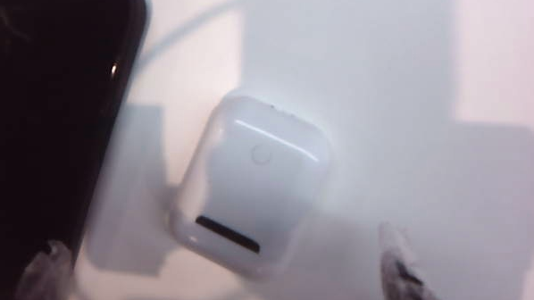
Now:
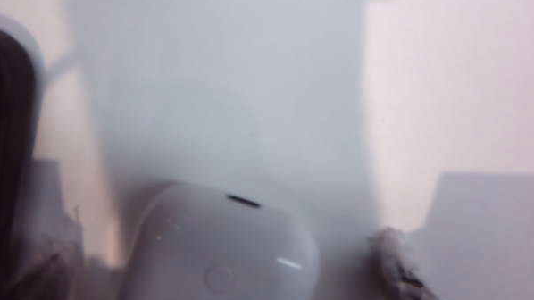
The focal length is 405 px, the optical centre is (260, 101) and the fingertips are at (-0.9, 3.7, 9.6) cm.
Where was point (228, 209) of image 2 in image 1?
[271, 112]
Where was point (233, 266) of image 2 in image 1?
[271, 148]
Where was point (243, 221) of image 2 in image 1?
[281, 121]
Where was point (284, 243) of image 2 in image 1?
[308, 141]
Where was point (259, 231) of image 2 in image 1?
[291, 129]
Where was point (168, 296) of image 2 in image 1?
[223, 165]
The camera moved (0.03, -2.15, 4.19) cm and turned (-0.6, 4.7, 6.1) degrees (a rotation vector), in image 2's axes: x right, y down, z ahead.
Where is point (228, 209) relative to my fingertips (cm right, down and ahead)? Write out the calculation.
Same point in image 1: (271, 112)
Lens distortion: small
With the camera's turn undone = (271, 112) rotated by (0.6, -4.7, -6.1) degrees = (239, 108)
Disparity in y = 108 - 209 = -101 px
Pixels from centre = 108 - 101 = 7 px
Depth = (focal length * move down - pixels from centre * move ahead) / disparity = (405 * (-2.15) - 7 * 4.19) / (-101) = (-870.75 - 29.33) / (-101) = -900.08 / (-101) = 8.9 cm
Right of the camera = (x - centre x) * depth / focal length = (228 - 260) * 8.9 / 405 = -0.7 cm
Down from the camera = (y - centre y) * depth / focal length = (209 - 101) * 8.9 / 405 = 2.4 cm
From the fingertips = (right, down, depth) - fingertips = (-0.7, 2.4, 8.9) - (-0.9, 3.7, 9.6) = (0.2, -1.3, -0.7) cm
If I closed now, would that point be between the fingertips? maybe
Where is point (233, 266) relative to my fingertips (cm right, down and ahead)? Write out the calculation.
Same point in image 1: (271, 148)
Lens distortion: small
With the camera's turn undone = (271, 148) rotated by (0.6, -4.7, -6.1) degrees = (243, 144)
Disparity in y = 144 - 266 = -122 px
Pixels from centre = 144 - 101 = 43 px
Depth = (focal length * move down - pixels from centre * move ahead) / disparity = (405 * (-2.15) - 43 * 4.19) / (-122) = (-870.75 - 180.17) / (-122) = -1050.92 / (-122) = 8.6 cm
Right of the camera = (x - centre x) * depth / focal length = (233 - 260) * 8.6 / 405 = -0.6 cm
Down from the camera = (y - centre y) * depth / focal length = (266 - 101) * 8.6 / 405 = 3.5 cm
From the fingertips = (right, down, depth) - fingertips = (-0.6, 3.5, 8.6) - (-0.9, 3.7, 9.6) = (0.3, -0.2, -1.0) cm
If I closed now, would that point be between the fingertips? yes
